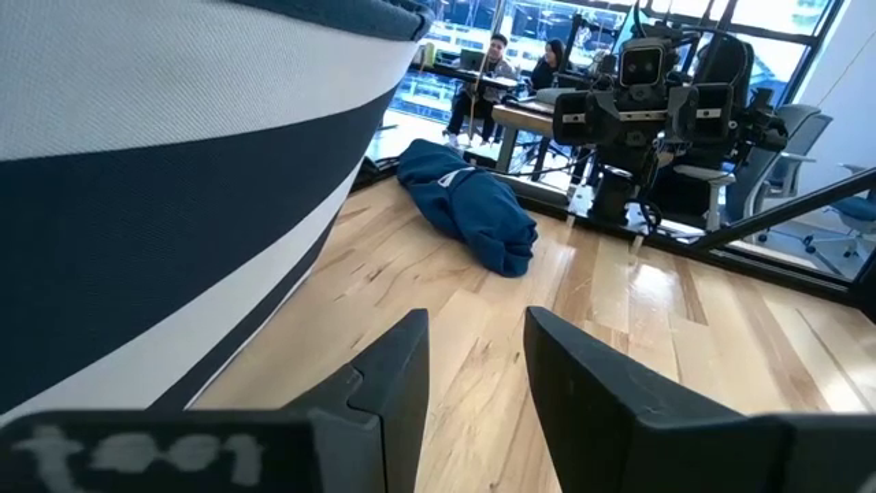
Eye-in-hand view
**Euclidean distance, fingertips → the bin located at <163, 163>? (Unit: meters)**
0.079

